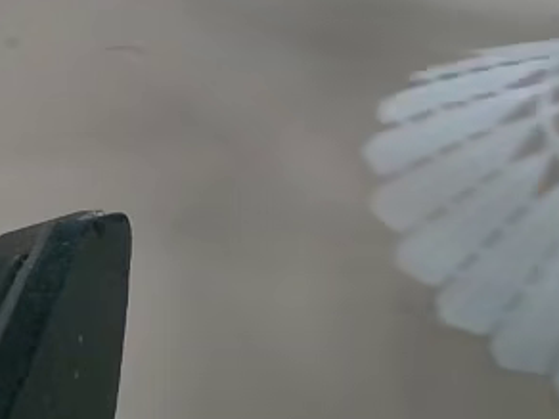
* **the spot at [374, 318] range from camera:** 0.13 m
* **nearer of the spot at [6, 259] and the spot at [506, 408]:** the spot at [6, 259]
* **depth to the spot at [102, 351]:** 0.09 m
* **the spot at [456, 196] depth estimate:** 0.14 m
* **viewer distance to the spot at [481, 324]:** 0.13 m
* **true distance the spot at [433, 207] to the spot at [374, 318]:** 0.03 m
* **measured depth of the spot at [433, 207]:** 0.14 m
